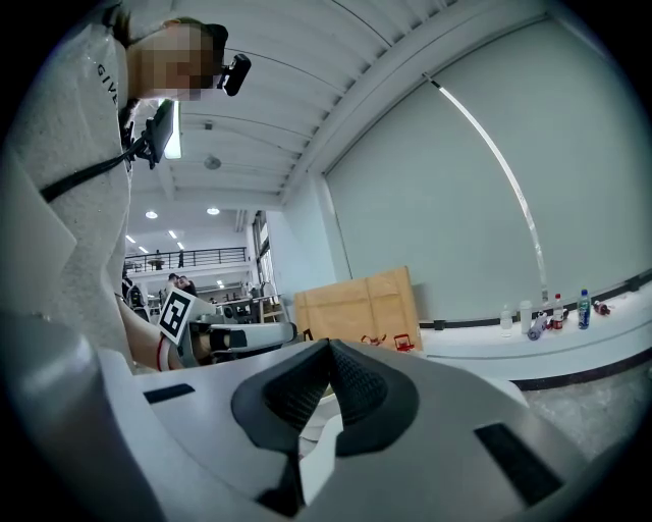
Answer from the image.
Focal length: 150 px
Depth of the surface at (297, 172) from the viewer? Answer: Approximately 87 in.
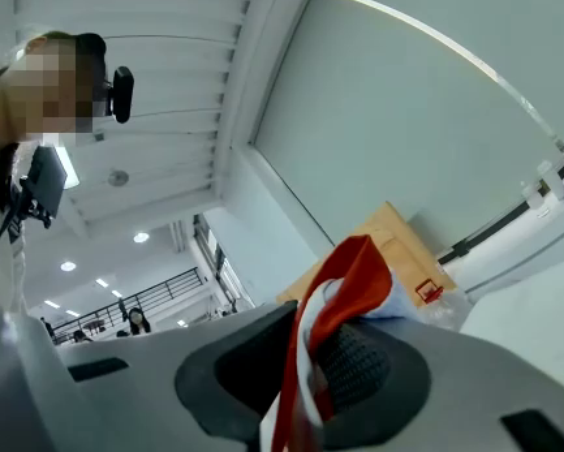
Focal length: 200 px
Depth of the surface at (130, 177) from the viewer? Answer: Approximately 82 in.
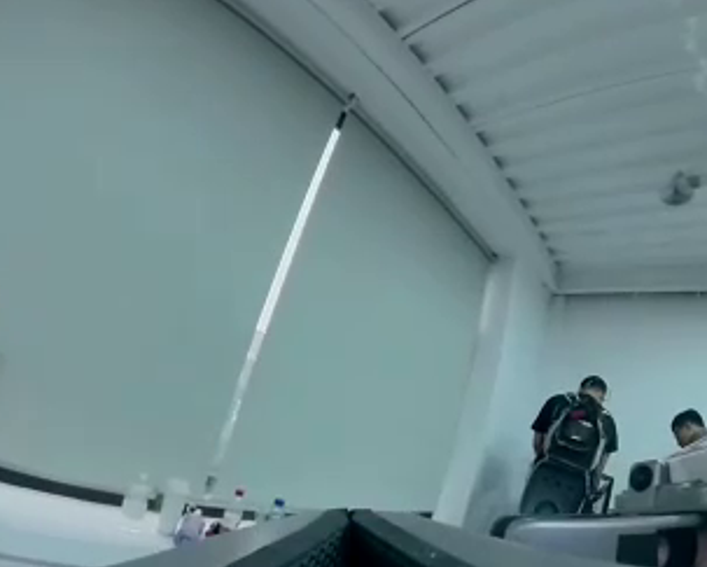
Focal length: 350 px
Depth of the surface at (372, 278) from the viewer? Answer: Approximately 78 in.
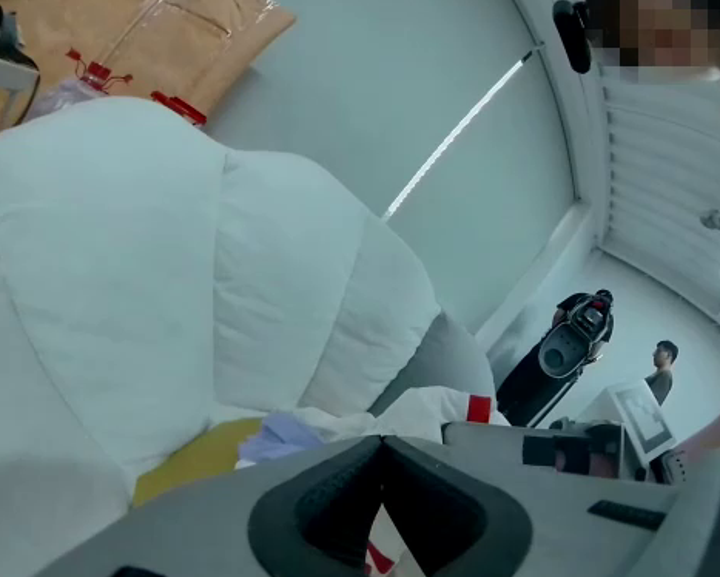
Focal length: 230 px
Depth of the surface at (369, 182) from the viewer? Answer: Approximately 48 in.
